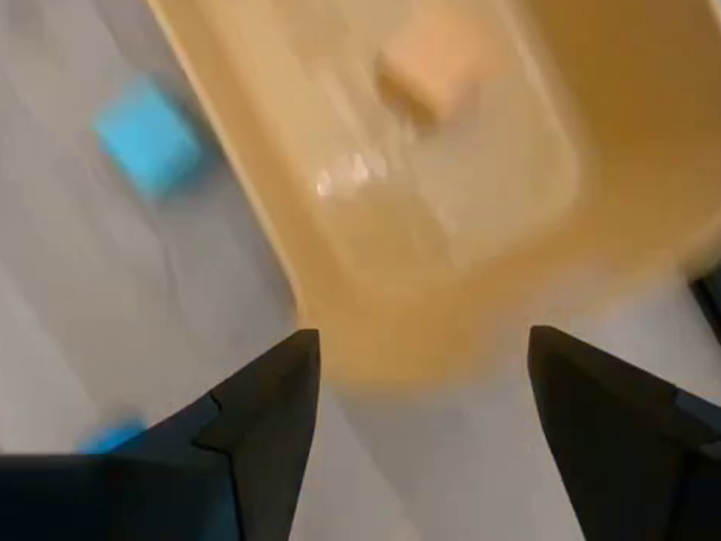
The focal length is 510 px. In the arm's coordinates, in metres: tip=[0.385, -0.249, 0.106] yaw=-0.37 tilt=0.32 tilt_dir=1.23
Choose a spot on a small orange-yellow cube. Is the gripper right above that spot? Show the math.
Small orange-yellow cube: pixel (435, 61)
Spot straight below the gripper: (402, 301)
Offset right in the picture ≈ 0.011 m
Offset up in the picture ≈ 0.088 m
Picture right, in the arm's axes = (cos(yaw), sin(yaw)) = (cos(-0.37), sin(-0.37)) = (0.932, -0.362)
Picture up, in the arm's axes = (-sin(yaw), cos(yaw)) = (0.362, 0.932)
Move = offset right · picture right + offset up · picture up = 0.011 · (0.932, -0.362) + 0.088 · (0.362, 0.932) = (0.042, 0.078) m
New position = tip + move = (0.385, -0.249) + (0.042, 0.078) = (0.427, -0.171) m
Length of the move = √(0.042² + 0.078²) = 0.089 m
Lined up (within 0.02 m)? 0.089 ≥ 0.02, so no
